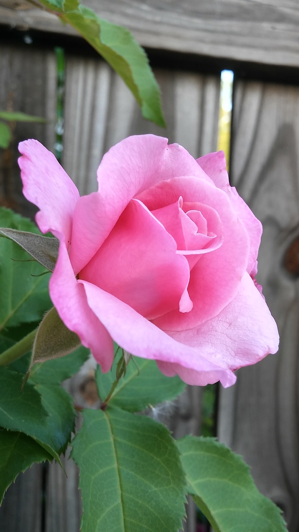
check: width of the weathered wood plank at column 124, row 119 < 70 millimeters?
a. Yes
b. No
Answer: b
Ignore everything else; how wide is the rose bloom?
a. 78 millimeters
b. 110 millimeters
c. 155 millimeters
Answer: a
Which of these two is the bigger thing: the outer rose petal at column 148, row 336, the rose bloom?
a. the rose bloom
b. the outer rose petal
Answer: a
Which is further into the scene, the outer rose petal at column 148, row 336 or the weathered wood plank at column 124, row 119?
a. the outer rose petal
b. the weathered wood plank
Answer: b
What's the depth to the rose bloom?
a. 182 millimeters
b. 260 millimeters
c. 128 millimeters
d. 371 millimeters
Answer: a
